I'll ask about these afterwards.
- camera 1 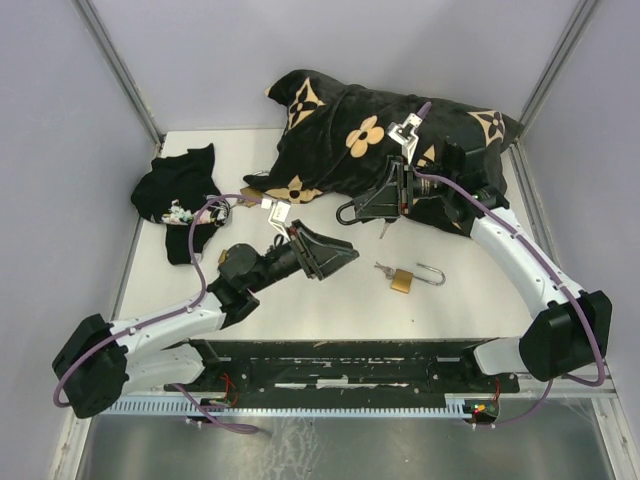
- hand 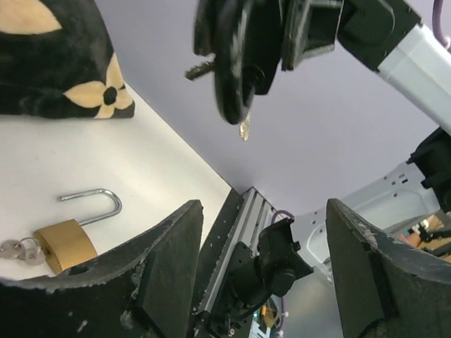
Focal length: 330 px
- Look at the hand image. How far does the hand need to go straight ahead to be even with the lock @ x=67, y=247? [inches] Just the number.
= 2.9
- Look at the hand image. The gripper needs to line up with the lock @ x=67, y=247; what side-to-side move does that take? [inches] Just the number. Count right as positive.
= -8.5
